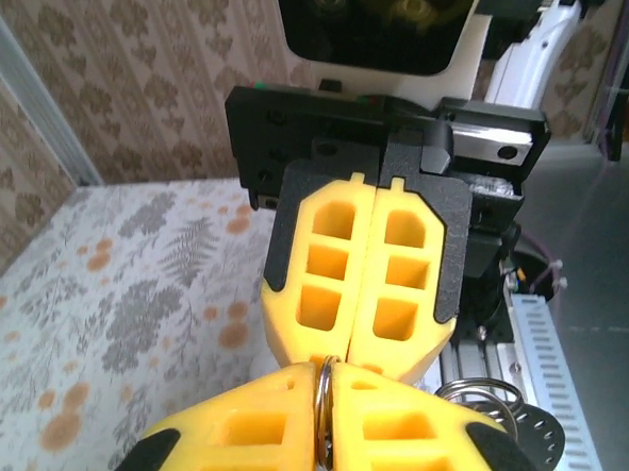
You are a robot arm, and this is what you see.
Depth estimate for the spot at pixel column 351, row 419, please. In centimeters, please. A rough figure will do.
7

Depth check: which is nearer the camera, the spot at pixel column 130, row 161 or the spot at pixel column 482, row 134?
spot at pixel column 482, row 134

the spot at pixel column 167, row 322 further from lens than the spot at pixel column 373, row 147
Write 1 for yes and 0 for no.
1

